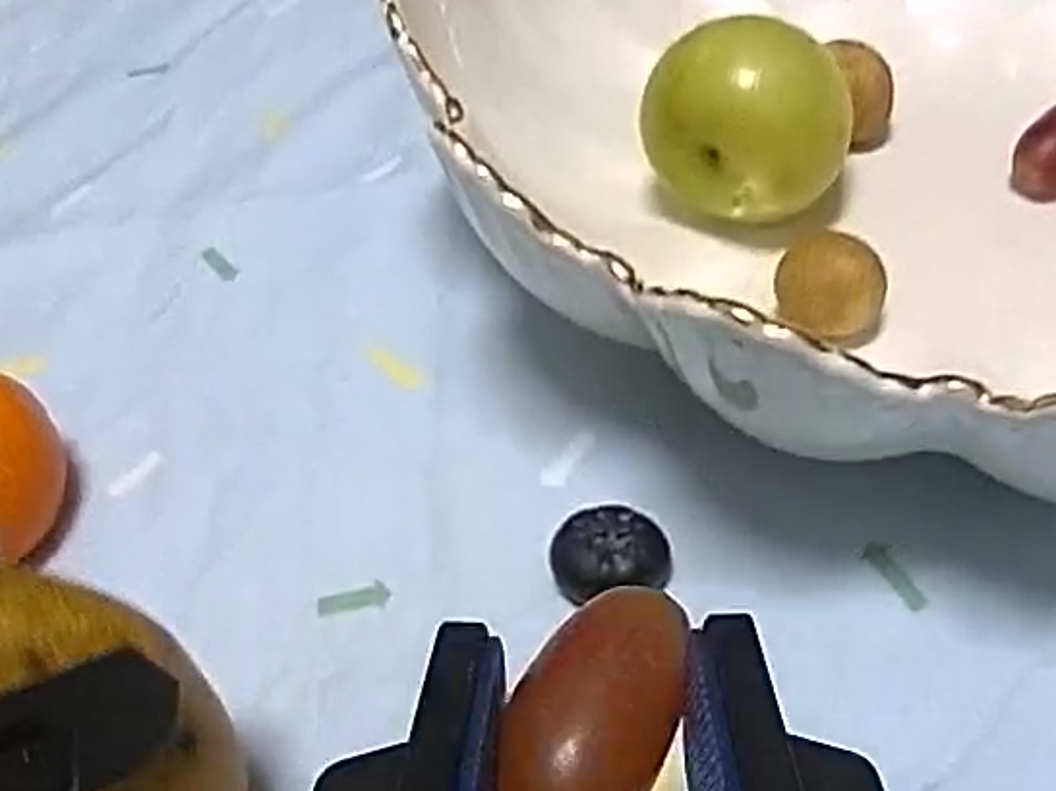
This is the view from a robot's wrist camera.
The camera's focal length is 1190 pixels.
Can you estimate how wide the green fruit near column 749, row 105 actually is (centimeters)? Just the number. 4.7
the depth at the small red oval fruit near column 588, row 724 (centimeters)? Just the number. 10.8
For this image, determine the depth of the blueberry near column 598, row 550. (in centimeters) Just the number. 21.2
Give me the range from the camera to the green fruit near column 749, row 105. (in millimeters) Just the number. 251
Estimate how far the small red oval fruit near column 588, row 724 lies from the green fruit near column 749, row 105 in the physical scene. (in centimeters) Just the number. 17.0
